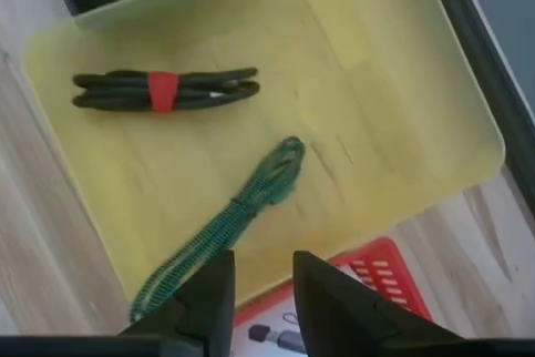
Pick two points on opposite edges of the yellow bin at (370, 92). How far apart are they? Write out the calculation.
Real size ≈ 29.0 cm
Edges: (80, 194), (450, 26)
Size in the image = sqrt((450 - 80)^2 + (194 - 26)^2) = 406 px
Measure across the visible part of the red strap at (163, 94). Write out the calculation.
Real size ≈ 2.6 cm
Edges: (163, 72), (163, 112)
Size in the image = 112 - 72 = 40 px
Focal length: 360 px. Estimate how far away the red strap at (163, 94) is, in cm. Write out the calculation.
Distance = focal length * real size / size in the image = 360 * 2.6 / 40 = 23.4 cm
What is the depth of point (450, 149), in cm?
28.0
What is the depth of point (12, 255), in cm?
25.4
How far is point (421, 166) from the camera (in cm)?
29.5
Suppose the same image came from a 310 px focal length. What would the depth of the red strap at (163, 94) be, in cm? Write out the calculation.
Distance = focal length * real size / size in the image = 310 * 2.6 / 40 = 20.1 cm
